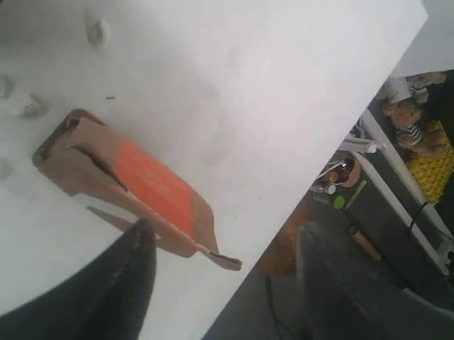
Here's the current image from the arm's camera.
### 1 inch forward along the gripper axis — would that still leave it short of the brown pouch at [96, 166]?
Yes.

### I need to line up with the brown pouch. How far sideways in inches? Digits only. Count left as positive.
+2.6

